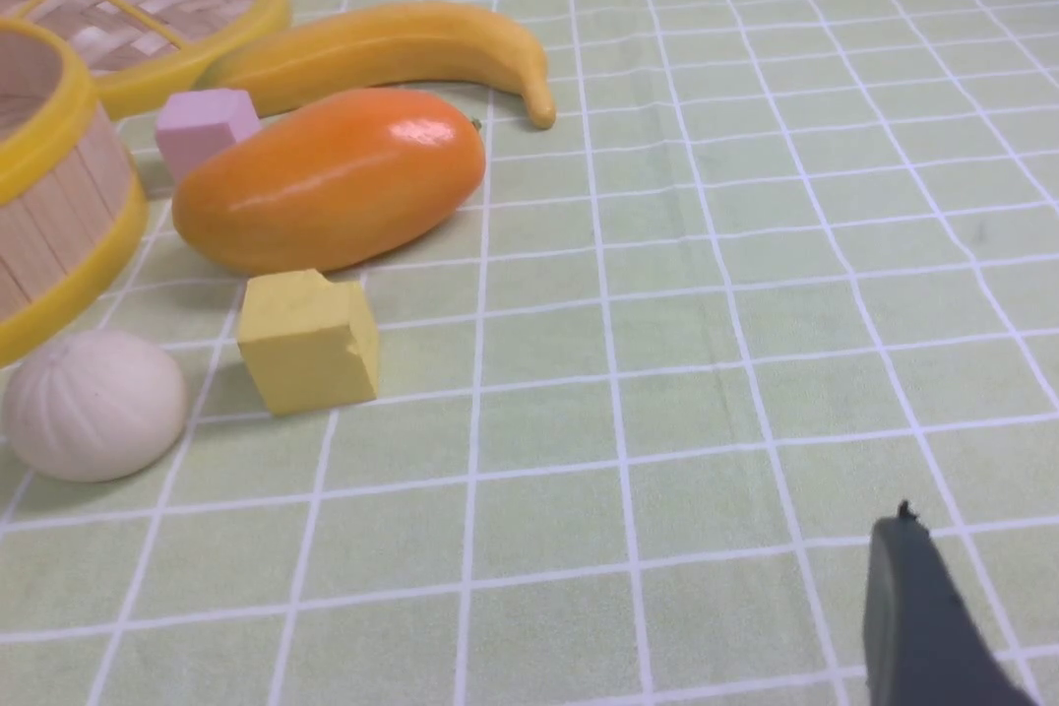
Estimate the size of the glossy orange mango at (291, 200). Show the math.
Physical span ~ 12.1 cm
Edge pixels: (188, 244), (473, 125)
Apparent span = sqrt((473 - 188)**2 + (244 - 125)**2) = 309 px
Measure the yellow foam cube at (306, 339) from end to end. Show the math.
Physical span ~ 4.6 cm
Edge pixels: (240, 350), (377, 328)
Apparent span = sqrt((377 - 240)**2 + (350 - 328)**2) = 139 px
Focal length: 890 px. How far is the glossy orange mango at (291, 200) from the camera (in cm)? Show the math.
Depth = focal length * physical span / apparent span = 890 * 12.1 / 309 = 34.9 cm
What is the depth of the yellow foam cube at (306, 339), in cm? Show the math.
Depth = focal length * physical span / apparent span = 890 * 4.6 / 139 = 29.5 cm
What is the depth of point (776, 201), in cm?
39.1
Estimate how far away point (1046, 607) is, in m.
0.245
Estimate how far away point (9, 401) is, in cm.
27.2
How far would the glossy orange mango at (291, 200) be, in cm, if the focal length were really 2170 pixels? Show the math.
Depth = focal length * physical span / apparent span = 2170 * 12.1 / 309 = 85.0 cm
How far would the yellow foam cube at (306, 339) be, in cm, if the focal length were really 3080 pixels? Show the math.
Depth = focal length * physical span / apparent span = 3080 * 4.6 / 139 = 101.9 cm
